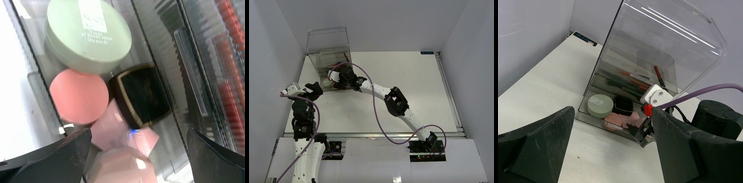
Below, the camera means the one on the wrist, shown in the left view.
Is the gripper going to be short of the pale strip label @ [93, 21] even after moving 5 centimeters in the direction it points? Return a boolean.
true

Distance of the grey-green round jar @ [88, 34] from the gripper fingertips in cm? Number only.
9.4

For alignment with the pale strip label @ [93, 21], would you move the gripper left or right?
left

